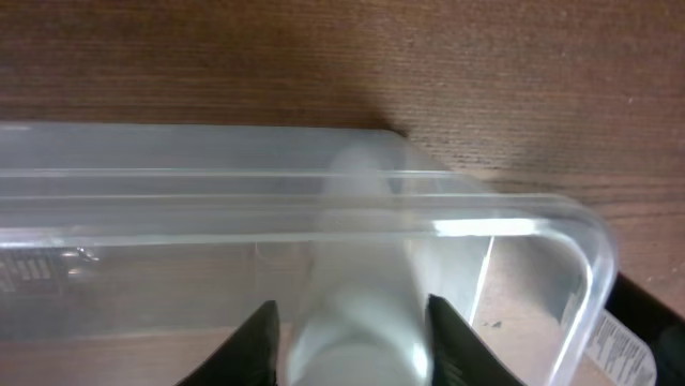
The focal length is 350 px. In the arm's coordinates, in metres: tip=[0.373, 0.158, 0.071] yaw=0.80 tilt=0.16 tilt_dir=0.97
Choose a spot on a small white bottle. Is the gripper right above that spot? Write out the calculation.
Small white bottle: at (359, 315)
Where the gripper would land: (314, 200)
Gap right in the image ≈ 0.002 m
Gap up in the image ≈ 0.016 m, after correcting for the viewing angle (in raw pixels, the point is below the landing spot)
Image right, in the arm's axes = (cos(yaw), sin(yaw)) = (cos(0.80), sin(0.80)) = (0.697, 0.717)
Image up, in the arm's axes = (-sin(yaw), cos(yaw)) = (-0.717, 0.697)
Move = gap right × image right + gap up × image up = 0.002 × (0.697, 0.717) + 0.016 × (-0.717, 0.697) = (-0.010, 0.013) m
New position = tip + move = (0.373, 0.158) + (-0.010, 0.013) = (0.363, 0.171) m
Distance to move = √((-0.010)² + 0.013²) = 0.016 m
Lined up (within 0.02 m)? 0.016 < 0.02, so yes
